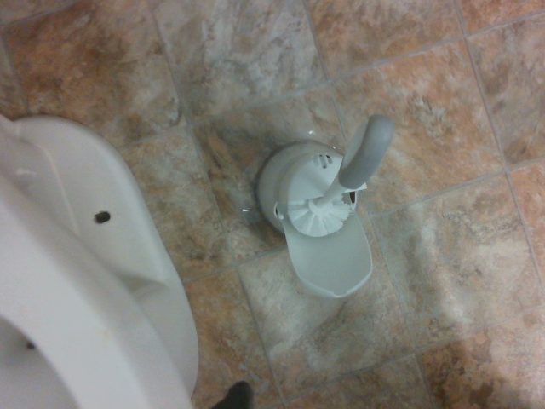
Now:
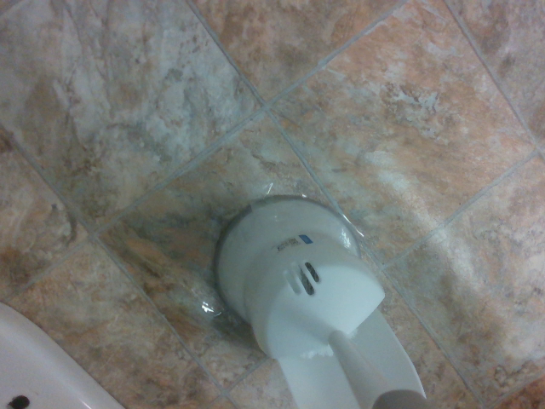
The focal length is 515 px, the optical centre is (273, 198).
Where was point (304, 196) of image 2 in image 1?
[334, 147]
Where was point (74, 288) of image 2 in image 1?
[165, 155]
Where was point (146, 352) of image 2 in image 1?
[194, 217]
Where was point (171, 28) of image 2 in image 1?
[287, 12]
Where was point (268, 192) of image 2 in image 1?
[311, 136]
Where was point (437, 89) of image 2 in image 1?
[446, 106]
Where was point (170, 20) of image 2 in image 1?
[286, 6]
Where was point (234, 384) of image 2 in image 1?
[244, 261]
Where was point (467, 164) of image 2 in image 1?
[452, 164]
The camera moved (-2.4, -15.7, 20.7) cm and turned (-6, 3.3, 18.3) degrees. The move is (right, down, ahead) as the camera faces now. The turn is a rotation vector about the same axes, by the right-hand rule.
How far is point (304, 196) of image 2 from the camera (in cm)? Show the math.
In image 1: (334, 147)
Lens distortion: small
With the camera's turn undone = (334, 147) rotated by (6, -3.3, -18.3) degrees = (277, 81)
Shift in y = 81 − 196 = -115 px
Pixels from centre = 81 − 198 = -117 px
Depth = (focal length × move down − pixels from centre × move ahead) ÷ shift = (515 × (-15.7) − (-117) × 20.7) ÷ (-115) = (-8085.5 − (-2421.9)) ÷ (-115) = -5663.6 ÷ (-115) = 49.2 cm
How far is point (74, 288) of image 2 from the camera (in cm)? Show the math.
In image 1: (165, 155)
Lens distortion: small
With the camera's turn undone = (165, 155) rotated by (6, -3.3, -18.3) degrees = (116, 142)
Shift in y = 142 − 288 = -146 px
Pixels from centre = 142 − 198 = -56 px
Depth = (focal length × move down − pixels from centre × move ahead) ÷ shift = (515 × (-15.7) − (-56) × 20.7) ÷ (-146) = (-8085.5 − (-1159.2)) ÷ (-146) = -6926.3 ÷ (-146) = 47.4 cm
